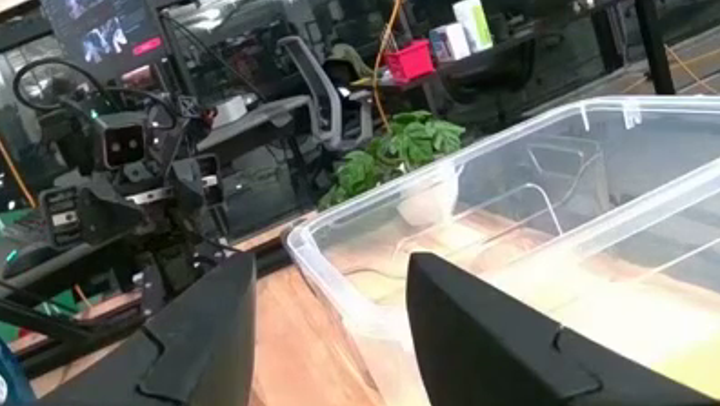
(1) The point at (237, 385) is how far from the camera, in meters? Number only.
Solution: 0.086
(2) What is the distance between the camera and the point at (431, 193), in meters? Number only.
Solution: 0.427
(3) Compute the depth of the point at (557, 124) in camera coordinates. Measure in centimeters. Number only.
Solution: 45.3
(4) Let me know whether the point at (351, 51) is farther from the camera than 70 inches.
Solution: Yes.
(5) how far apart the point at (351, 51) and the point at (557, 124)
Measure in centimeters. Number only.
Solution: 319.2
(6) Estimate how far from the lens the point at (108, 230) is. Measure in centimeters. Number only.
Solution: 52.4
